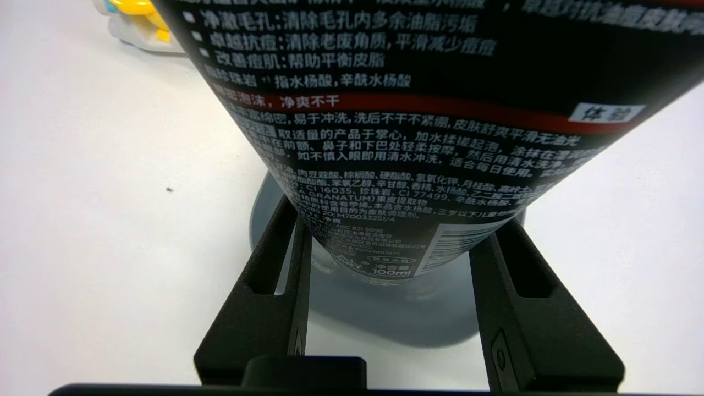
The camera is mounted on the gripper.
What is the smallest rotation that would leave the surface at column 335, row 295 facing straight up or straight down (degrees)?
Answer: 5 degrees.
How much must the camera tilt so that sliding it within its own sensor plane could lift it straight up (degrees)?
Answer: 68 degrees.
